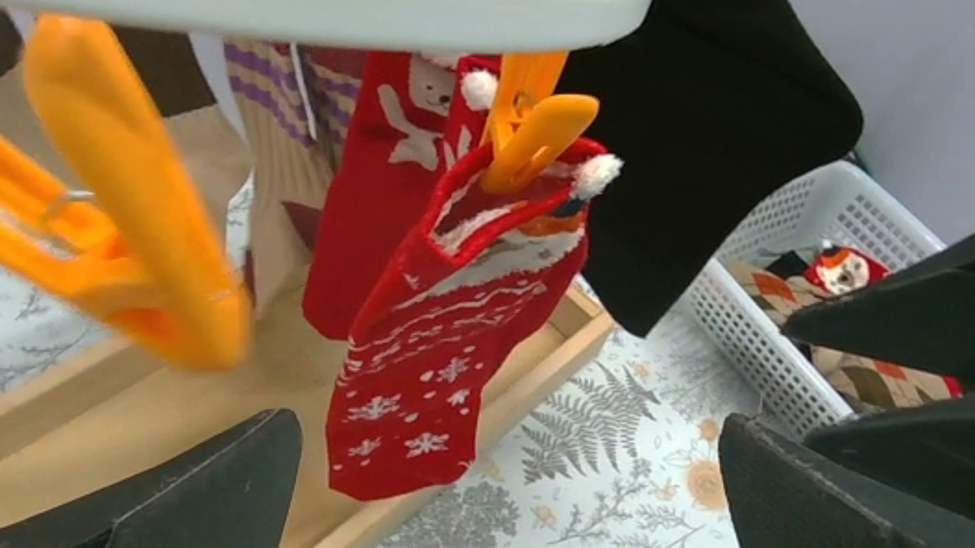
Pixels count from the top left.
Q1. A robot reported the sock located at 407,354 as the more distant object compared with the orange clip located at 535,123. Was that report accurate?
[a] yes
[b] no
A1. [a]

Q2. If this were one lens of a stereo pair, which would show the larger disparity between left and right images: the orange clip or the sock located at 407,354?
[a] the orange clip
[b] the sock
A2. [a]

Q3. Suppose the image is rotated 180 degrees. Which of the sock located at 407,354 or the orange clip would end up nearer the top edge?
[a] the sock
[b] the orange clip
A3. [a]

